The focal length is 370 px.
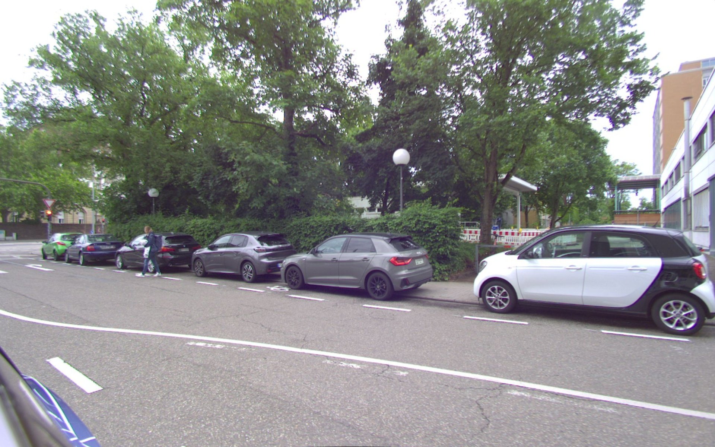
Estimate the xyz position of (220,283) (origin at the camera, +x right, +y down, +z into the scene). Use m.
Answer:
(-3.80, 1.72, 10.70)

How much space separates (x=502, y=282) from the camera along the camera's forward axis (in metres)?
6.55

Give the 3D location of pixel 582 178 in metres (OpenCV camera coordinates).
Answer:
(24.15, -4.40, 38.99)

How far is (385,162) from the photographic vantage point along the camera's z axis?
14.6 m

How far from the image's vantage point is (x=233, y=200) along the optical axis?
1841cm

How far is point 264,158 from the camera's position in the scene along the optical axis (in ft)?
44.0

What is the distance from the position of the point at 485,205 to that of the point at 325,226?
602 centimetres

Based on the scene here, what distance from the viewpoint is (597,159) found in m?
38.6

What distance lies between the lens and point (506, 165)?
695 inches

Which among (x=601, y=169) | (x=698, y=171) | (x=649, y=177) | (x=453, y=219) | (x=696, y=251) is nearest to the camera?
(x=696, y=251)

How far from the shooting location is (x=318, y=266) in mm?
8934

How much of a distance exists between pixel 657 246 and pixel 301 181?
1104cm

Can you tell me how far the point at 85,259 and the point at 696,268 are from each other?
19.9m

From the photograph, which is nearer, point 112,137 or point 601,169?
point 112,137

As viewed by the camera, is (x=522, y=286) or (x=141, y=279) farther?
(x=141, y=279)

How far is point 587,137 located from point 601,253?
31.2ft

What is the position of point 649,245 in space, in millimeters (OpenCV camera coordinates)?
(5028, 382, 6282)

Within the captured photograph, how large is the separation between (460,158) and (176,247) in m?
11.0

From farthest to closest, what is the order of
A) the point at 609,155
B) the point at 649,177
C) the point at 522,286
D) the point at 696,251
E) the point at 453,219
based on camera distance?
the point at 649,177, the point at 609,155, the point at 453,219, the point at 522,286, the point at 696,251

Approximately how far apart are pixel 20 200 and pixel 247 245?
181 feet

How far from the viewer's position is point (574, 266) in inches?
235

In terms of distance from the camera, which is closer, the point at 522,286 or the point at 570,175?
the point at 522,286

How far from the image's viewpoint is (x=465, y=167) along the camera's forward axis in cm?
1404
